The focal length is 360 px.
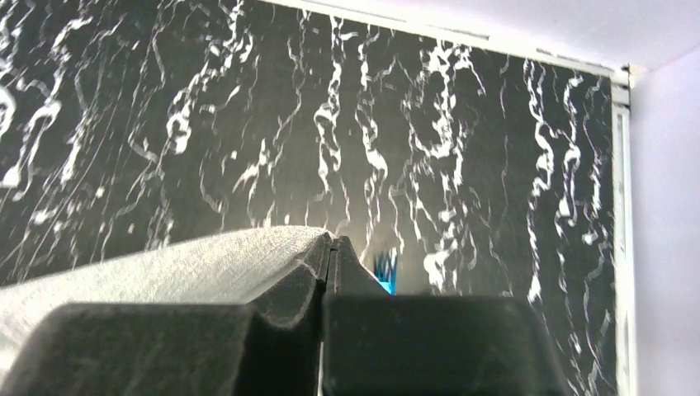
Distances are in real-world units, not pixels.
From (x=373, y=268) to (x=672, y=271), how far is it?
37.4 centimetres

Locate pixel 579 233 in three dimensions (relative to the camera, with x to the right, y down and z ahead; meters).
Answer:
(0.286, 0.039, 0.442)

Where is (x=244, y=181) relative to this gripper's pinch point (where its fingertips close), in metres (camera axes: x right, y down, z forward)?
(-0.106, -0.039, 0.235)

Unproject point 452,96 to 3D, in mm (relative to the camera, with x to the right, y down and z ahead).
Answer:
(127, -131, 444)

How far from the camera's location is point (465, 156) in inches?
17.07

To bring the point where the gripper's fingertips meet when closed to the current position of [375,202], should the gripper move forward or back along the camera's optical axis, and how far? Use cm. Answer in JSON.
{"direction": "forward", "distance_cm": 25.5}

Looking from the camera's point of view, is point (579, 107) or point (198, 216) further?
point (579, 107)

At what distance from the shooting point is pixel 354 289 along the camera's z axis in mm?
87

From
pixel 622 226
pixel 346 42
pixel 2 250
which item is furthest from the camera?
pixel 622 226

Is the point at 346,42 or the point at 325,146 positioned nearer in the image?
the point at 325,146

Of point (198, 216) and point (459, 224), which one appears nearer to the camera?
point (198, 216)

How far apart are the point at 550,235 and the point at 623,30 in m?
0.275

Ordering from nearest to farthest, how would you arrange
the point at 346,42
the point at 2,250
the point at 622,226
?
the point at 2,250 → the point at 346,42 → the point at 622,226

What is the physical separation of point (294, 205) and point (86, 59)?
0.270 meters

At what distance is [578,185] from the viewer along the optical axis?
0.454 metres

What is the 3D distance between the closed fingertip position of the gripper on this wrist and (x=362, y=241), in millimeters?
248

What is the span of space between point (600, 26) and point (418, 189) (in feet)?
1.019

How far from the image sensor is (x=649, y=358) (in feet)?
1.455

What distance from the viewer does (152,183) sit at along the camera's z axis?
0.368 meters

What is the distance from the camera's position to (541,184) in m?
0.445

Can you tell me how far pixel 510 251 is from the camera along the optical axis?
16.62 inches

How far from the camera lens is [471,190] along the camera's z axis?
0.427 m

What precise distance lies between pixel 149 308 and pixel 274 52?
1.407ft

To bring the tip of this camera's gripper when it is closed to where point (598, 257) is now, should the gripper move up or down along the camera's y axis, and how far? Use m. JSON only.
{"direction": "down", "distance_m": 0.052}

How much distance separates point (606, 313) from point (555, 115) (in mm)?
255

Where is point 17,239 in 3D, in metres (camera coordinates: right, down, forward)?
(-0.318, 0.036, 0.338)

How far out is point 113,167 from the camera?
1.193ft
